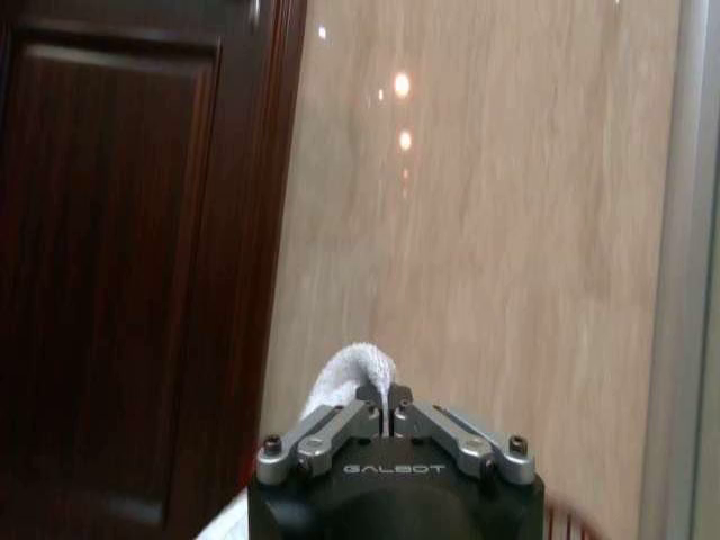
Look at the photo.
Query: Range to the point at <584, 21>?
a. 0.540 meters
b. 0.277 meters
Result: a. 0.540 meters
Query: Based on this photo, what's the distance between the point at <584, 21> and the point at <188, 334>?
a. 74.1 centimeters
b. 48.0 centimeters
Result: a. 74.1 centimeters
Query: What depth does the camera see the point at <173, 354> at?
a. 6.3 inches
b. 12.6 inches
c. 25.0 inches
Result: c. 25.0 inches
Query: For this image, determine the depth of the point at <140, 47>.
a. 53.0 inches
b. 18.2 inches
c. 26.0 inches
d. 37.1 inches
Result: c. 26.0 inches
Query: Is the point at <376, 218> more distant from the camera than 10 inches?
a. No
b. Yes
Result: b. Yes
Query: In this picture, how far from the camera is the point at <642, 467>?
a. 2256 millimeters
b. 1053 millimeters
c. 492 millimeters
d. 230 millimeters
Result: c. 492 millimeters
